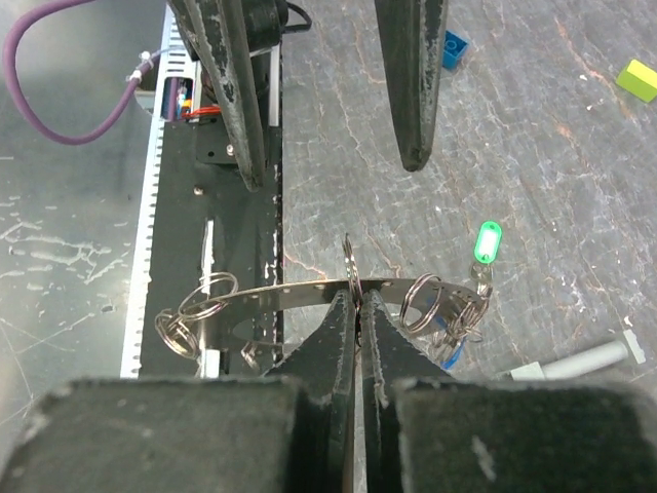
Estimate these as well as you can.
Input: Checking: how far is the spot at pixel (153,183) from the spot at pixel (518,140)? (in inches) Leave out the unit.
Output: 15.7
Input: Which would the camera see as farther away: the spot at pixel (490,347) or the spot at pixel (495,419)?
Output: spot at pixel (490,347)
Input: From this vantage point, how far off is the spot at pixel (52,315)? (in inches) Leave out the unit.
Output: 15.4
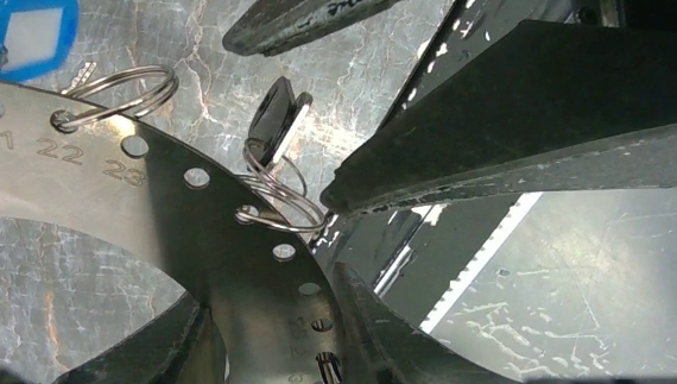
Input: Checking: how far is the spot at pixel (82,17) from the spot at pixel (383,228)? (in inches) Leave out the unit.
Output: 9.8
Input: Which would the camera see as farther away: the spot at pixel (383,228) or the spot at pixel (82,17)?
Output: spot at pixel (383,228)
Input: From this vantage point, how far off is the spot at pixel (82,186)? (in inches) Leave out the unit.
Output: 3.3
